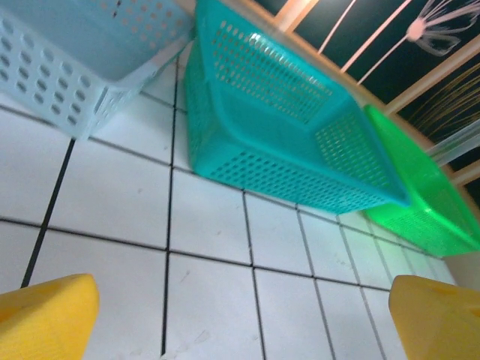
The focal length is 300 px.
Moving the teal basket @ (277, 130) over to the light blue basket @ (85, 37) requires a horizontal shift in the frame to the left.
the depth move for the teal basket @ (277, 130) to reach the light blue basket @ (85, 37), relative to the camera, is closer
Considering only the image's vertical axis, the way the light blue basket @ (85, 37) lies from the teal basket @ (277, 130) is up.
